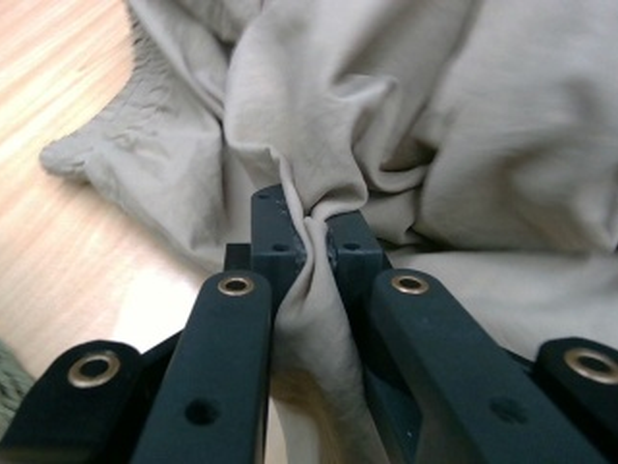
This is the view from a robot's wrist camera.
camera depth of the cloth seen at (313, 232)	98 millimetres.
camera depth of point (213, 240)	194 millimetres.
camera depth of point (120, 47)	299 millimetres.
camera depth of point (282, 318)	85 millimetres.
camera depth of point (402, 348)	68 millimetres.
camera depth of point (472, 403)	54 millimetres.
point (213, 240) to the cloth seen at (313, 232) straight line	107 millimetres.
